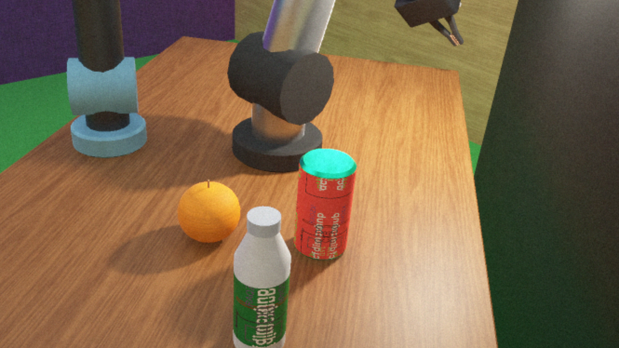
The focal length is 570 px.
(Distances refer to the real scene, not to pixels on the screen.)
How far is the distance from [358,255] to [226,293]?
173 millimetres

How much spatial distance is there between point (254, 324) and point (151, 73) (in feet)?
2.566

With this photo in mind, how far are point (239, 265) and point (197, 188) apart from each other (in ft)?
0.650

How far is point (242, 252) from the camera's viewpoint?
19.85 inches

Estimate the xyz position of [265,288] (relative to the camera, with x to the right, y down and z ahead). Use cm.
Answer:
(-3.9, 10.3, 50.6)

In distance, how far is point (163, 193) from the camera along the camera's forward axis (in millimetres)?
789

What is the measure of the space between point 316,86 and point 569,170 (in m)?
0.361

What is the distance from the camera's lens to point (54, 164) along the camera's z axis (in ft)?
2.735

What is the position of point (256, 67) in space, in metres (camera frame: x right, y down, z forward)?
(-0.076, -0.153, 0.812)

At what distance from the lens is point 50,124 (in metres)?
2.706

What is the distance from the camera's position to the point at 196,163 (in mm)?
867

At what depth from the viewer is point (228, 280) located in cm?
64.3

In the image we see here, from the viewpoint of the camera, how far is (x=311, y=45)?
812mm

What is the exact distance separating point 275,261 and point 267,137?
15.20 inches

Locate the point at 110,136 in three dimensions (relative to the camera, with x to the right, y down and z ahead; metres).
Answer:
(-0.299, -0.057, 0.848)

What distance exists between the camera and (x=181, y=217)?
672 mm

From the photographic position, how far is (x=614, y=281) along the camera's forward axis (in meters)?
0.559
